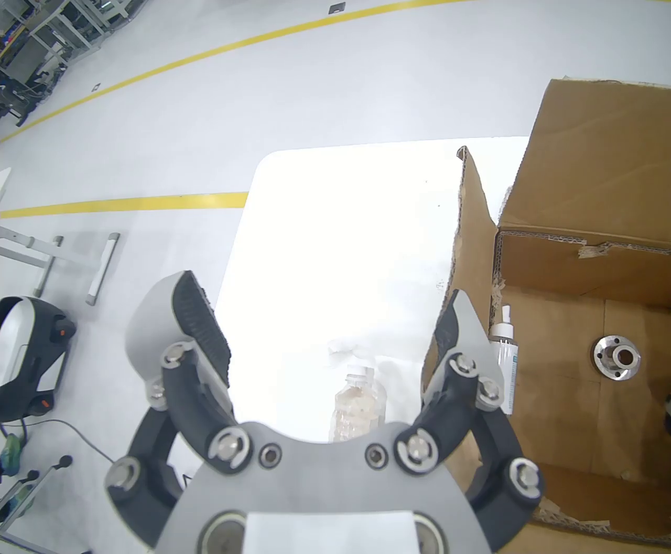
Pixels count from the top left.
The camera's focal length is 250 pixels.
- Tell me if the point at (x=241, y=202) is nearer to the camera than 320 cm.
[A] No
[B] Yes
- [B]
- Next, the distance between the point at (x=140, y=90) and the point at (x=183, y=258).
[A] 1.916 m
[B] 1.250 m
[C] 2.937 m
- [A]
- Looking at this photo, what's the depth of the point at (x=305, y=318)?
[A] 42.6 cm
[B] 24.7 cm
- [A]
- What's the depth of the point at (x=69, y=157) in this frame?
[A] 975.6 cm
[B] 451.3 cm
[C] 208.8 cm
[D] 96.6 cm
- [C]
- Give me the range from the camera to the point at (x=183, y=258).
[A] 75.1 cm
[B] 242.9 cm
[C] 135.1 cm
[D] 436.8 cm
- [C]
